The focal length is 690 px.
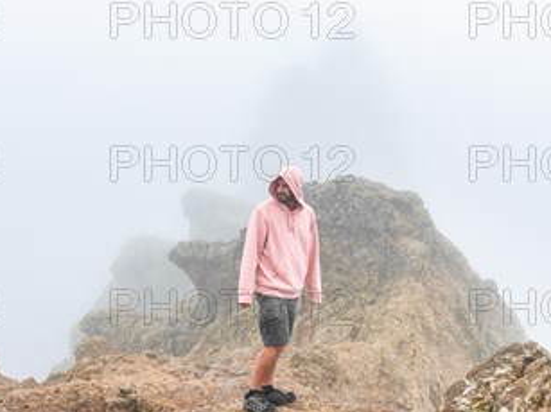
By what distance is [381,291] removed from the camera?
4341 centimetres

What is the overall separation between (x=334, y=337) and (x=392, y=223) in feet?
40.8

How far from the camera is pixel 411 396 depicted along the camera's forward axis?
101ft

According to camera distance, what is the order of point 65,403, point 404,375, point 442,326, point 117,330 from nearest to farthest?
point 65,403 → point 404,375 → point 442,326 → point 117,330

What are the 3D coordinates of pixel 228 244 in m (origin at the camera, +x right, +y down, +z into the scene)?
(-3.56, 3.02, 53.03)

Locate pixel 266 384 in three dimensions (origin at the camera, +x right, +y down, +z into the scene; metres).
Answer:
(-0.15, 3.07, 11.80)

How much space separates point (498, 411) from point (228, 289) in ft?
135

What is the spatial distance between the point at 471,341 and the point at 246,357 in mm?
22601

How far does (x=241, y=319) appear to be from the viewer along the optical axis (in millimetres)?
42612

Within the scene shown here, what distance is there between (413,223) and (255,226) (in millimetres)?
39136

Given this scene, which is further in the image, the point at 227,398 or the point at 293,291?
the point at 227,398

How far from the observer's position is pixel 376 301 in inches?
1664

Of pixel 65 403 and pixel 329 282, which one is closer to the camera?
pixel 65 403

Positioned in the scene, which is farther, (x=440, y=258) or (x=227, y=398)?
(x=440, y=258)

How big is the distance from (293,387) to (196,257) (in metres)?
34.1

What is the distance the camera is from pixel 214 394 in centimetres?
1791

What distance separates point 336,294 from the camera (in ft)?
144

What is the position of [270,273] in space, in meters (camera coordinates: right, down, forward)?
(-0.08, 1.10, 11.17)

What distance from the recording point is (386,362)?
31053mm

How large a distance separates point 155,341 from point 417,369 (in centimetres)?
1980

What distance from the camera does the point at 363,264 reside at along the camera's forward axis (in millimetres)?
45597

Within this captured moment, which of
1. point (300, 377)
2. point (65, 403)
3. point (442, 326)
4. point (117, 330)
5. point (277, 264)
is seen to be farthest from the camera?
point (117, 330)

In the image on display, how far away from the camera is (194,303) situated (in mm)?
50542
